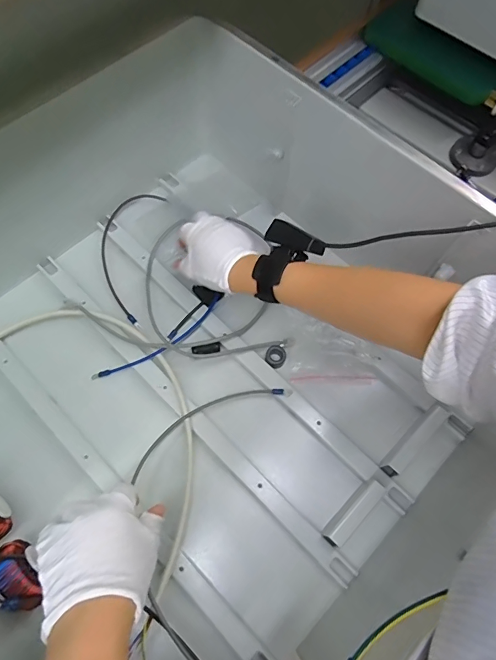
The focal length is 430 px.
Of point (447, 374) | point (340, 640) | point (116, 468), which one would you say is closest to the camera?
point (447, 374)

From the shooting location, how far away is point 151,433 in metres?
0.546

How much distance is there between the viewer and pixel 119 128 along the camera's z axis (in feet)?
2.177

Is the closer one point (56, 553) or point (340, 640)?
point (56, 553)

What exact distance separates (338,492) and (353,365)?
17.4 cm

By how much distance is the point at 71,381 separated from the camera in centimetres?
57.3

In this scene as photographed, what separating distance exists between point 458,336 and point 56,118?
0.603 meters

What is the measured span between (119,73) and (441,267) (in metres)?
0.518

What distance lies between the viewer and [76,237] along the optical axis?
696mm

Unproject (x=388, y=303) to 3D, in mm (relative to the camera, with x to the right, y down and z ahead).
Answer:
(136, -25, 418)

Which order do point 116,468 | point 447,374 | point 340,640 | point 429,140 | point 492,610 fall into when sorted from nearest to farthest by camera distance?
1. point 492,610
2. point 447,374
3. point 340,640
4. point 116,468
5. point 429,140

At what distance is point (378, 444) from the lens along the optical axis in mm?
552

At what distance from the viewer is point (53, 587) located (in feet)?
0.955

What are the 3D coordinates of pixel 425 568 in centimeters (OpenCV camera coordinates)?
(20.5, 27.8, 48.7)

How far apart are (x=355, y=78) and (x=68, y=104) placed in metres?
0.718

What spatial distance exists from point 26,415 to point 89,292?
0.195 m

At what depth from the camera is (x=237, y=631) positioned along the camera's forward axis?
1.510ft

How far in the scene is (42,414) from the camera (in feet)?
1.794

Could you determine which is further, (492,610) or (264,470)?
(264,470)

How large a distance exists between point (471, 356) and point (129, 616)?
31.3 centimetres

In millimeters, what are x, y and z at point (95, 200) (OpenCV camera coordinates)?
(-249, -210, 698)

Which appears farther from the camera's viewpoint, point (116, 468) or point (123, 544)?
point (116, 468)

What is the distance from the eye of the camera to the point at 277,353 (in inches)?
23.45
